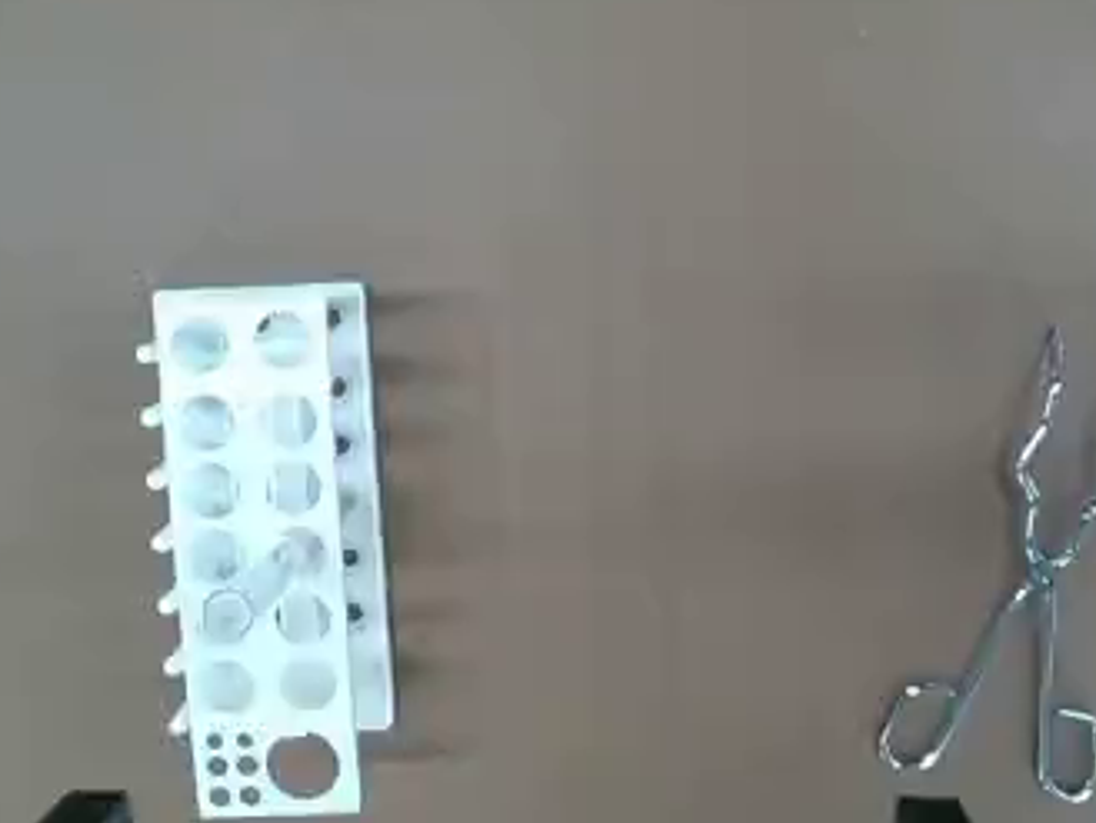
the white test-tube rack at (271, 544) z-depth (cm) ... 53.5
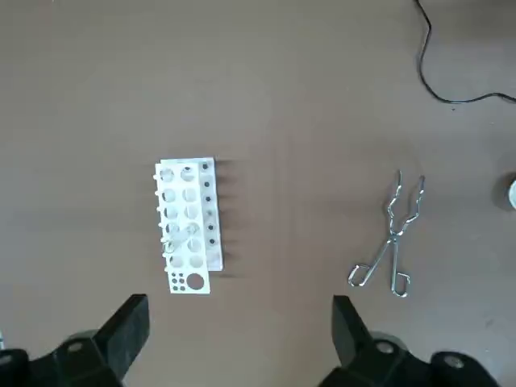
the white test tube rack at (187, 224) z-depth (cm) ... 50.3
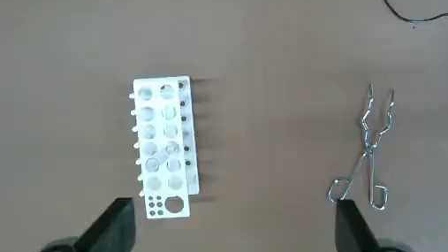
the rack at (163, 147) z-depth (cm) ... 53.8
